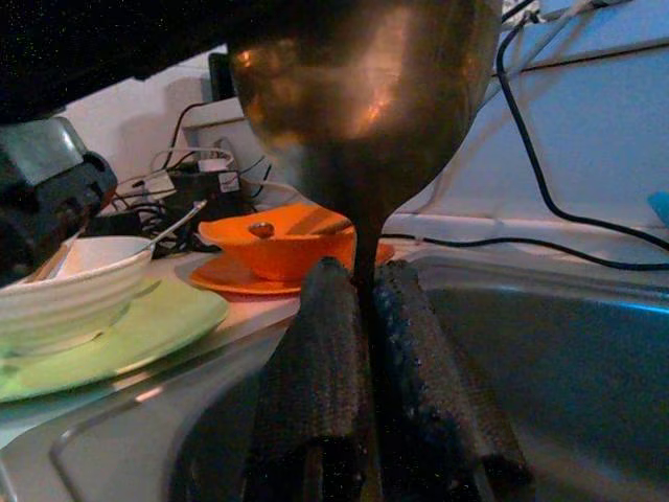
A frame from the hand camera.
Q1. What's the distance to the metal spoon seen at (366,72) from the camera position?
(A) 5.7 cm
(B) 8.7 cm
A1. B

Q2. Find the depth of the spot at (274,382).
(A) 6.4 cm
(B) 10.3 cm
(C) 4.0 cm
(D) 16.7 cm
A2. A

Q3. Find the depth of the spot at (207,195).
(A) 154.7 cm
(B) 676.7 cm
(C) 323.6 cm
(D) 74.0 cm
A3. D

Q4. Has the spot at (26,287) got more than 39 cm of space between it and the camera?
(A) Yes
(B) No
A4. B

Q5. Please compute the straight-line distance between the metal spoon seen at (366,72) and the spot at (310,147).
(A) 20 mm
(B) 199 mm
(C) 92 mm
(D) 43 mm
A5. A

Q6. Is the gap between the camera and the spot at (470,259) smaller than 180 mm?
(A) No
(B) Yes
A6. A

